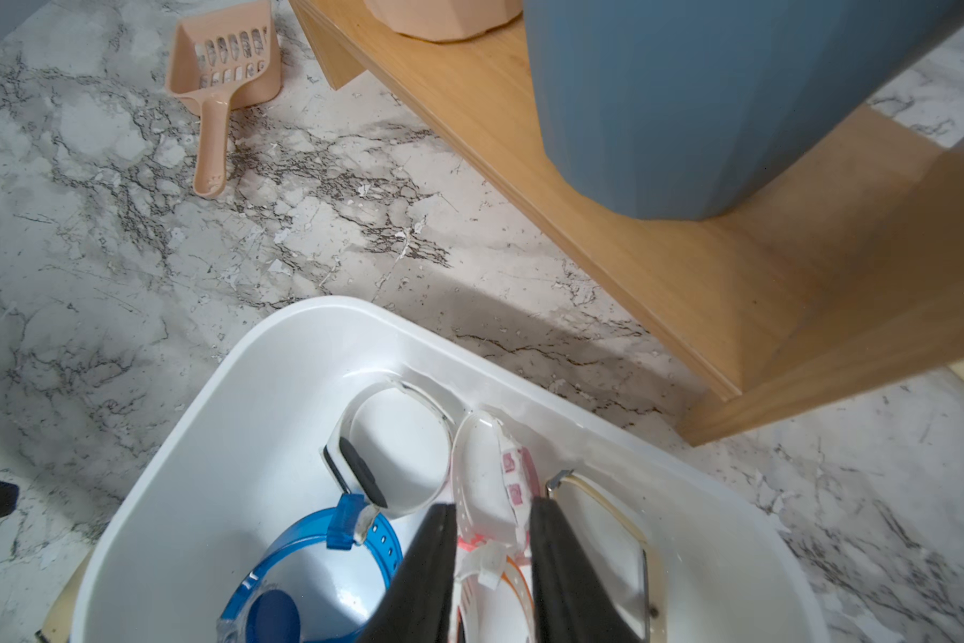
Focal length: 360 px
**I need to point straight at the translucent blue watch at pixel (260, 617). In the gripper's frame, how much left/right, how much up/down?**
Go 97 mm to the left and 90 mm down.

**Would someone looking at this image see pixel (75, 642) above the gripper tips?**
No.

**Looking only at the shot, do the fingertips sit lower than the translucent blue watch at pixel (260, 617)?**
No.

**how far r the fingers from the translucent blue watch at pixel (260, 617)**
About 135 mm straight-line.

